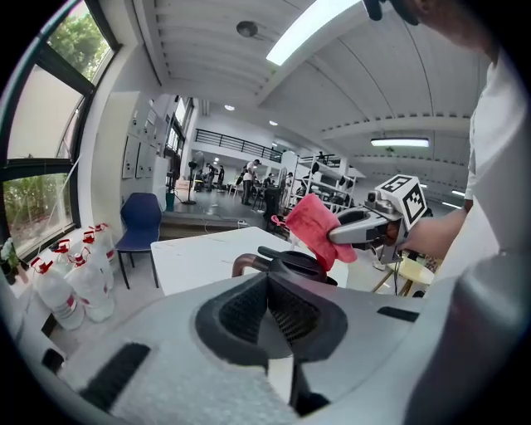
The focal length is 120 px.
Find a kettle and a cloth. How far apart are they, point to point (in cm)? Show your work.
Kettle: pixel (284, 261), depth: about 18.4 cm
Cloth: pixel (319, 230), depth: about 20.3 cm
Gap in the image plane: about 7.9 cm
Depth gap = 20.3 - 18.4 = 1.9 cm
Straight-line distance = sqrt(gap in the image plane^2 + depth gap^2) = sqrt(7.9^2 + 1.9^2) = 8.1 cm
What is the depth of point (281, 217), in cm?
274.3
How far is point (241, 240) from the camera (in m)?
0.708
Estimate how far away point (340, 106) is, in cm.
175.8
